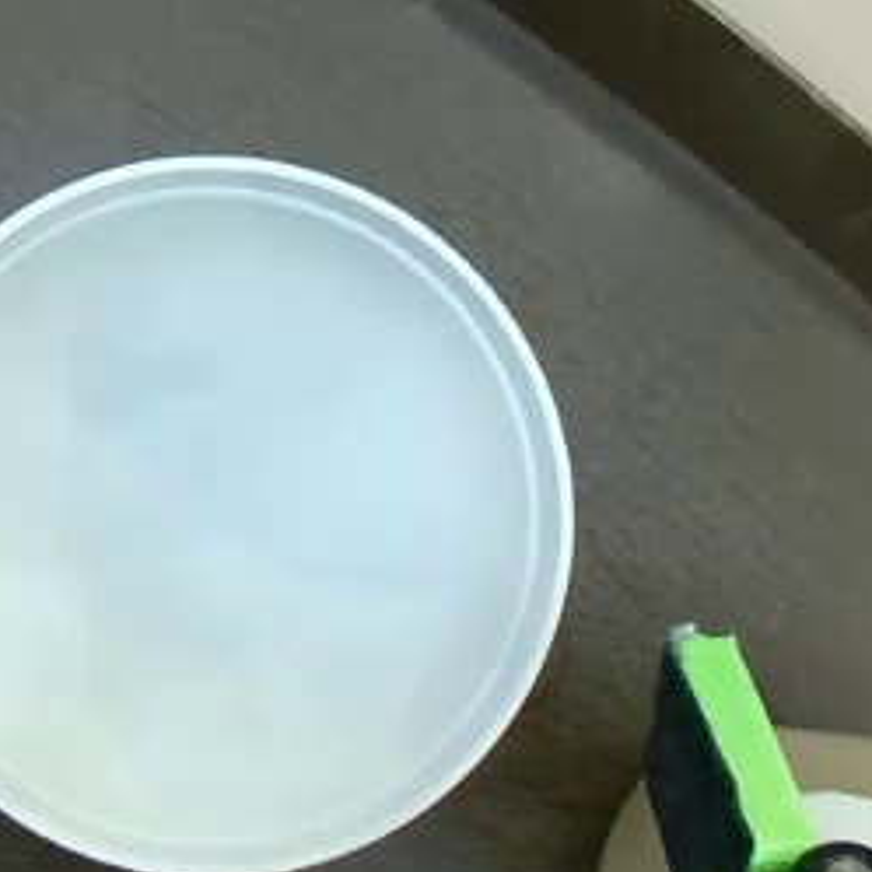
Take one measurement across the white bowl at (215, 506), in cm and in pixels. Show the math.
True span ≈ 11.4 cm
Edges: (7, 218), (428, 808)
Span in pixels = √((428 − 7)² + (808 − 218)²) = 725 px
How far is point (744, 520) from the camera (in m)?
0.26
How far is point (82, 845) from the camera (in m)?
0.18
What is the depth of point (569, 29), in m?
0.26
